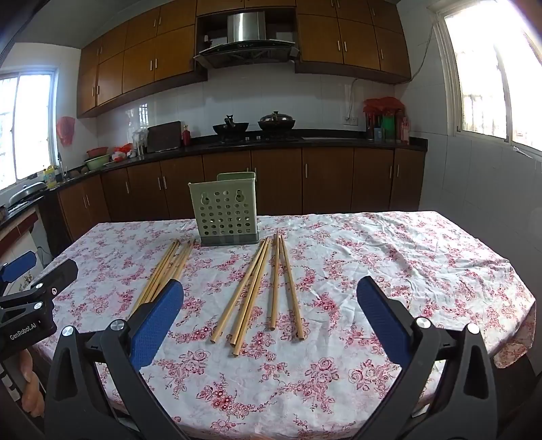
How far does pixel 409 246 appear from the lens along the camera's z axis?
39.1 cm

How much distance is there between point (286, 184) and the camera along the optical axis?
5.189 feet

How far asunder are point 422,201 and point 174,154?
7.247 ft

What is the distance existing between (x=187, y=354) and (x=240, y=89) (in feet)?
7.030

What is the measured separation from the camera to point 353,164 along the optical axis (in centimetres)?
150.6

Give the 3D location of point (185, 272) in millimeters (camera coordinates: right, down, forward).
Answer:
(-157, 98, 353)

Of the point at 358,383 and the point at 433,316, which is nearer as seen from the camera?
the point at 358,383

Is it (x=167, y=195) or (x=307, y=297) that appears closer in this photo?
(x=307, y=297)

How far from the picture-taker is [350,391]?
151 mm

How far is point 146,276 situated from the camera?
33.9 cm

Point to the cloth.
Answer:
[491, 270]

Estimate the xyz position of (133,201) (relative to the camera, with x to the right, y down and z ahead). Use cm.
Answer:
(-125.8, -17.1, 161.6)

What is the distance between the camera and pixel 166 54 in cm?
126.2

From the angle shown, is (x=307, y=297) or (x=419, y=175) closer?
(x=307, y=297)

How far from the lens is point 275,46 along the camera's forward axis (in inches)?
49.25

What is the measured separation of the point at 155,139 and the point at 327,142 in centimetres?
172.0

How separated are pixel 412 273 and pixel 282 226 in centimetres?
32.2

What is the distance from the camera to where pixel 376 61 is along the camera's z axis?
1301mm
